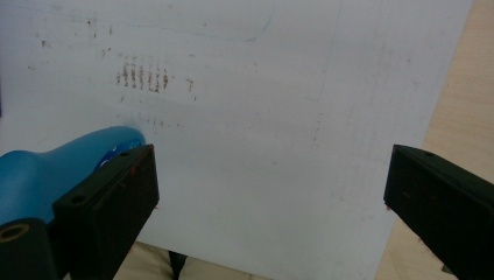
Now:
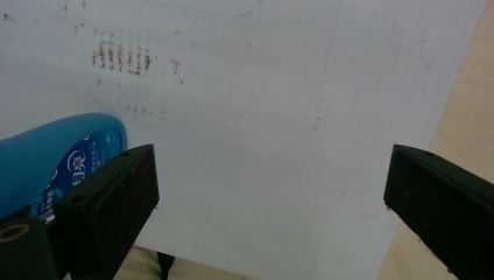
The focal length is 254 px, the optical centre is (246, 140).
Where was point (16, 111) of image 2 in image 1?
[50, 125]
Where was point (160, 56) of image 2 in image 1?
[176, 76]
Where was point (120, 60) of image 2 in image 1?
[141, 79]
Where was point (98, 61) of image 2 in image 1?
[122, 80]
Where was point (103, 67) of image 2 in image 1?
[126, 85]
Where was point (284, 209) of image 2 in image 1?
[288, 212]
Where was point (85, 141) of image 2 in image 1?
[113, 152]
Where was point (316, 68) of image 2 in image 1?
[314, 85]
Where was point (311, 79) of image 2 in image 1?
[310, 95]
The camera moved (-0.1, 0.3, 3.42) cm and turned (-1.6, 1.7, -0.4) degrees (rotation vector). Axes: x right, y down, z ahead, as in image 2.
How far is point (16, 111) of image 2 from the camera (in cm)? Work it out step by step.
Match in image 1: (50, 125)
Lens distortion: small
Corrected for the turn = (50, 125) rotated by (1.6, -1.7, 0.4) degrees = (37, 116)
Parallax in x = 37 - 16 = 21 px
Pixels from centre = 37 - 246 = -209 px
Depth = (focal length · move right - pixels from centre · move ahead) / parallax = (254 · (-0.1) - (-209) · 3.42) / 21 = (-25.4 - (-714.78)) / 21 = 689.38 / 21 = 32.8 cm
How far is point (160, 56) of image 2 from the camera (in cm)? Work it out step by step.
Match in image 1: (176, 76)
Lens distortion: small
Corrected for the turn = (176, 76) rotated by (1.6, -1.7, 0.4) degrees = (168, 67)
Parallax in y = 67 - 56 = 11 px
Pixels from centre = 67 - 140 = -73 px
Depth = (focal length · move down - pixels from centre · move ahead) / parallax = (254 · 0.3 - (-73) · 3.42) / 11 = (76.2 - (-249.66)) / 11 = 325.86 / 11 = 29.6 cm
